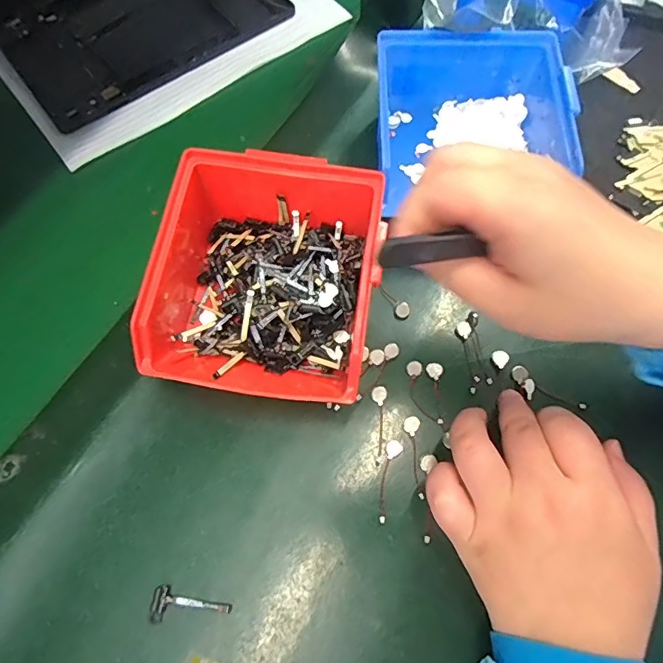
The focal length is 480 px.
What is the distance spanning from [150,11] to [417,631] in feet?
1.722

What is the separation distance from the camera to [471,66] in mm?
342

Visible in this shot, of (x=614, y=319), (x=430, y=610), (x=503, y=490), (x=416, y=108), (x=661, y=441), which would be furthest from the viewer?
(x=416, y=108)

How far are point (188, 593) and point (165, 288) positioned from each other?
0.579 feet

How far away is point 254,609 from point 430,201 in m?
0.224

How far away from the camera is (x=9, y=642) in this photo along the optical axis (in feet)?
0.804

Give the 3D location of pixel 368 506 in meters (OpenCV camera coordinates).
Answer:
(0.021, 0.098, 0.268)

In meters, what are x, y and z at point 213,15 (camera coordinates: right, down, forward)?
(-0.107, -0.288, 0.433)

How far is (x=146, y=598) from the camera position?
0.254 meters

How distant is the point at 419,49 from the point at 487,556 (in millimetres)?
318

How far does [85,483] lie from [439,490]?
0.653 feet

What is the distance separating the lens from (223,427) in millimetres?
287

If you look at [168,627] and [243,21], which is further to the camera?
[243,21]

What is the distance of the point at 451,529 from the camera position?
22.6 centimetres

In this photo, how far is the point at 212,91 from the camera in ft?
1.306

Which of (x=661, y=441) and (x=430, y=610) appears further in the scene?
(x=661, y=441)

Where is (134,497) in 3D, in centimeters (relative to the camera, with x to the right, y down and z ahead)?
(-11.3, 9.5, 27.3)

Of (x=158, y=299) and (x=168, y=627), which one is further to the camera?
(x=158, y=299)

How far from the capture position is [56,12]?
1.420 ft

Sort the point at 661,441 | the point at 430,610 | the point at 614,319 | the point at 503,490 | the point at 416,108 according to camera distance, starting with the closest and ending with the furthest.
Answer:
the point at 614,319 < the point at 503,490 < the point at 430,610 < the point at 661,441 < the point at 416,108

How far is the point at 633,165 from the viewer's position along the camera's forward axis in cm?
34.3

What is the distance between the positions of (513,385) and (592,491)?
3.64 inches

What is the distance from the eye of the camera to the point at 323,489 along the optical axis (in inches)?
10.77
